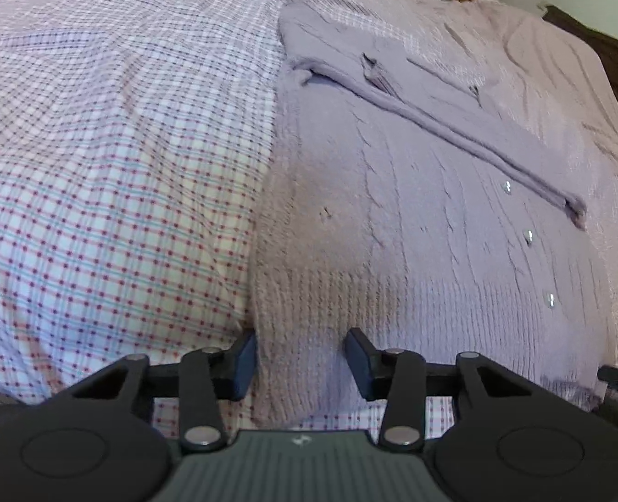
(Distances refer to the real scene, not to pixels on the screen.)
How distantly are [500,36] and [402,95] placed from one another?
1.220m

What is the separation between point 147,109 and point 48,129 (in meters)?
0.058

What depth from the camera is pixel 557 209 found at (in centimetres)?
37.2

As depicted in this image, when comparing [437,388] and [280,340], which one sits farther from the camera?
[280,340]

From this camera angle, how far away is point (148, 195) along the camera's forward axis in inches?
5.35

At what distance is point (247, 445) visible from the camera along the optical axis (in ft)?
0.188

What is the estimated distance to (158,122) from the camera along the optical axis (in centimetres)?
16.1

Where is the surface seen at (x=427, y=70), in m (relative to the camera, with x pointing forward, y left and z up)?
(0.428, -0.174, 0.267)

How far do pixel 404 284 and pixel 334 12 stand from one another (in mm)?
453

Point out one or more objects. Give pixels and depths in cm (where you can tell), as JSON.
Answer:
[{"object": "checked bedsheet", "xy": [91, 178], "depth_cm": 12.6}, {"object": "ribbed hem", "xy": [311, 338], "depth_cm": 15.1}, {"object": "lilac cable-knit cardigan", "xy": [412, 210]}]

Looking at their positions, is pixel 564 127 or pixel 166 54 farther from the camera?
pixel 564 127

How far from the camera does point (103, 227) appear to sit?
4.71 inches

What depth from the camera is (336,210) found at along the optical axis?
0.610 feet

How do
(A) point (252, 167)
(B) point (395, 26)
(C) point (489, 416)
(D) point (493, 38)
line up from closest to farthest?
(C) point (489, 416) → (A) point (252, 167) → (B) point (395, 26) → (D) point (493, 38)

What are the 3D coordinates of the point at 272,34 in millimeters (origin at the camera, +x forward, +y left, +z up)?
(284, 35, 214)

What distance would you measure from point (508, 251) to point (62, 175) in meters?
0.297

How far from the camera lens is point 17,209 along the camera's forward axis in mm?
101

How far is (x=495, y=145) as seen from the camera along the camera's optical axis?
35.2 centimetres
